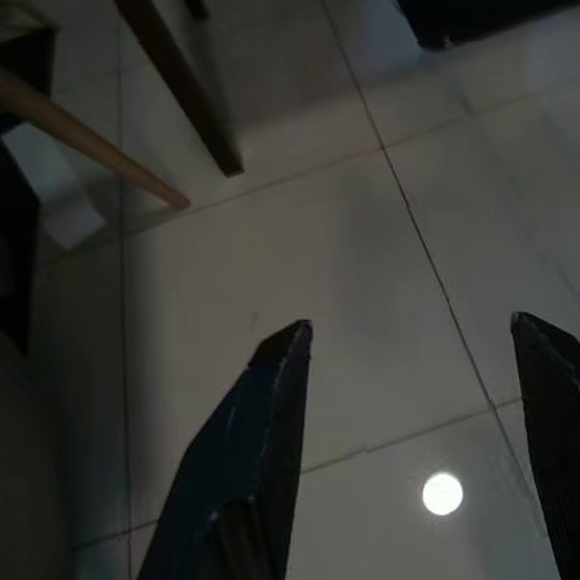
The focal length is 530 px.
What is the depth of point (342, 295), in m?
0.875
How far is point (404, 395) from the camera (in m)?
0.779
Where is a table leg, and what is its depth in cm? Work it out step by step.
Position in the image: (166, 67)
Endpoints: (156, 71), (183, 54)
Size in pixels = √((183 − 156)² + (71 − 54)²) = 32 px
Actual size ≈ 4.9 cm
Distance = focal length × actual size / size in pixels = 530 × 4.9 / 32 = 81.2 cm
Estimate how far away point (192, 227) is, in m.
1.001
